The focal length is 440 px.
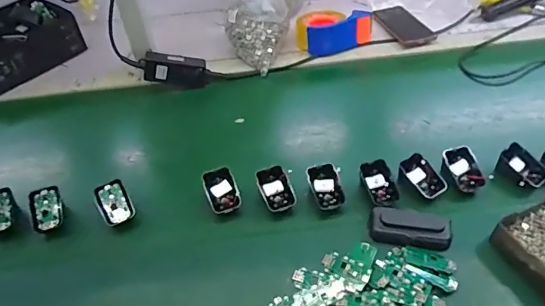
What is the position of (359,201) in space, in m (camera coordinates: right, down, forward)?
(0.134, 0.074, 0.674)

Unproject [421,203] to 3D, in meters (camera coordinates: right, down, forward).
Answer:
(0.220, 0.074, 0.648)

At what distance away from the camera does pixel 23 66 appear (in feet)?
2.908

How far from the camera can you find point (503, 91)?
84.5 cm

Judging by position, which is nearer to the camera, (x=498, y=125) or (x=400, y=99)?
(x=498, y=125)

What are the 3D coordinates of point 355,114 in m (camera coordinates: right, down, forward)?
(0.171, -0.080, 0.906)

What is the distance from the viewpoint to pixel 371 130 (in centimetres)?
90.7

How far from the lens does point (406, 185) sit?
2.165 feet

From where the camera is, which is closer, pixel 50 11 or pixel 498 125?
pixel 498 125

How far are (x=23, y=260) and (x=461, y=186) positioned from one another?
2.102 ft

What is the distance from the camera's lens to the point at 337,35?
90.1 centimetres

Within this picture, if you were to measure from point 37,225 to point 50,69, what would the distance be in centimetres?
43.6

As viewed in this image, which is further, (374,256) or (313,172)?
(313,172)

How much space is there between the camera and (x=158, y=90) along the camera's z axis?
0.850 metres

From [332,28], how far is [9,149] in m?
0.657

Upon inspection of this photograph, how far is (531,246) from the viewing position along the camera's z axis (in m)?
0.566

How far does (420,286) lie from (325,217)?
0.163 meters

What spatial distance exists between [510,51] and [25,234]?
0.926 meters

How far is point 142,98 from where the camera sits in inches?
33.45

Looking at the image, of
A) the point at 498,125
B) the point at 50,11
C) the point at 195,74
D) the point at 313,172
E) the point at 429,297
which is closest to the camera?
the point at 429,297

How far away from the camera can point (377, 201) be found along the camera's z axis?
2.116 feet

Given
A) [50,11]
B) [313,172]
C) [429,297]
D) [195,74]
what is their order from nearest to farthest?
[429,297], [313,172], [195,74], [50,11]

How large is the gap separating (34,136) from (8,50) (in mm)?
191
